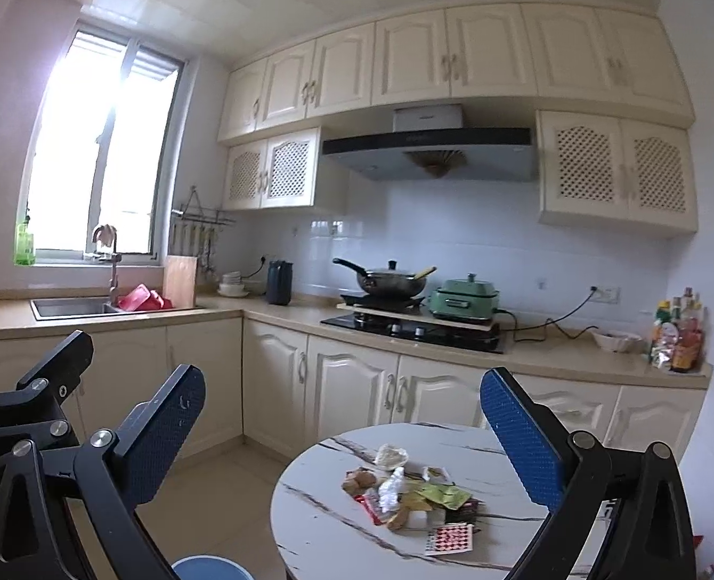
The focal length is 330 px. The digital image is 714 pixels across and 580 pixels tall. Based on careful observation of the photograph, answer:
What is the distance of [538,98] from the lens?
3.274ft

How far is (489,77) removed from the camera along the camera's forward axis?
106.9 centimetres

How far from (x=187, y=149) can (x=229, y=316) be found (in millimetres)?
1097

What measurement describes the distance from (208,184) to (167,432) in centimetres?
209.3

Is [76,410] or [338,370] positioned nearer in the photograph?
[76,410]

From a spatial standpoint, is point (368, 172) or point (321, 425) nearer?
point (321, 425)

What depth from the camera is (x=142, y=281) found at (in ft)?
4.739

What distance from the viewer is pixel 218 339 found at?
1408mm

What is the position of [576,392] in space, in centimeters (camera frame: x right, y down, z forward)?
(72.4, 34.6, 87.3)

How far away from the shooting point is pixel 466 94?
112.4 cm

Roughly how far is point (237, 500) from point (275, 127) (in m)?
1.925

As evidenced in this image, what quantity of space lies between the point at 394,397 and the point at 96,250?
61.59 inches

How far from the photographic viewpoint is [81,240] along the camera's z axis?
1.306 meters

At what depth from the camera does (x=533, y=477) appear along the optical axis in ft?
0.238

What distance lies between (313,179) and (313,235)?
44.0 centimetres

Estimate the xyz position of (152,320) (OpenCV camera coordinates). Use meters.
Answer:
(-0.778, 0.128, 1.084)

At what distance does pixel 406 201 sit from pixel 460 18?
3.373 ft

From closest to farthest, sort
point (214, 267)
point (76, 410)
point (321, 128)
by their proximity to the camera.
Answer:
point (76, 410)
point (321, 128)
point (214, 267)

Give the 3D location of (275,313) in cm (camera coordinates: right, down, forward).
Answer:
(-38.4, 11.3, 152.8)

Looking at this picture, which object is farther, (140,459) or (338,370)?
(338,370)

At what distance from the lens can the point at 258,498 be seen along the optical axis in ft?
4.069

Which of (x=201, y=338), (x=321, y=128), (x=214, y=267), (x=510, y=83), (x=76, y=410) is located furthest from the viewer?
(x=214, y=267)

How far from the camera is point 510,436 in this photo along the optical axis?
8.9cm
